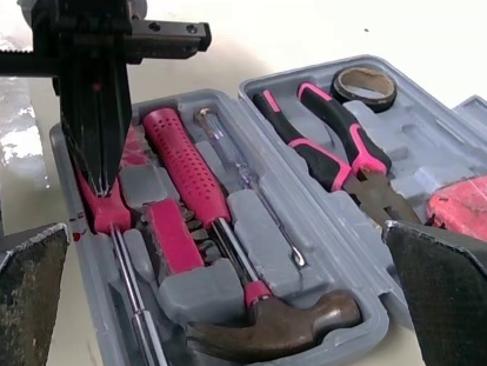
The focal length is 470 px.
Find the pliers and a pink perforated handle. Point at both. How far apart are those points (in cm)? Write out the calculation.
Pliers: pixel (364, 179), depth ~ 25.9 cm
Pink perforated handle: pixel (197, 185), depth ~ 25.1 cm
Offset across the image ~ 9.4 cm
Depth offset = 25.9 - 25.1 = 0.8 cm
Distance = sqrt(offset across the image**2 + depth offset**2) = sqrt(9.4**2 + 0.8**2) = 9.4 cm
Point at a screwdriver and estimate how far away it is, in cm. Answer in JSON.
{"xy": [209, 121], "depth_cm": 29.9}
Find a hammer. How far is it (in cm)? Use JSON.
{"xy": [282, 330], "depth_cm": 19.2}
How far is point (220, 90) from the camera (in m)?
0.342
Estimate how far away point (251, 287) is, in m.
0.208
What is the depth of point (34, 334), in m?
0.080
